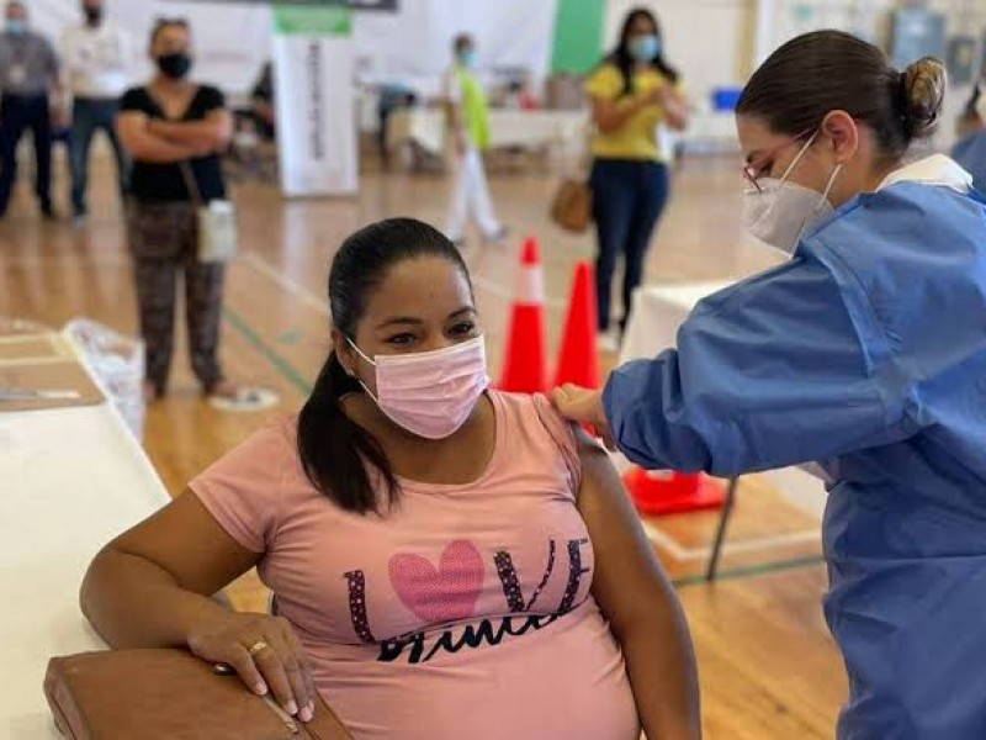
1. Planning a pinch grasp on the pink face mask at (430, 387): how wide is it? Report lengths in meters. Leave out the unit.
0.15
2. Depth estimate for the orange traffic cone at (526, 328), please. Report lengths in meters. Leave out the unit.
4.56
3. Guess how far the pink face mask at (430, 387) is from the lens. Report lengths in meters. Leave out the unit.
2.20
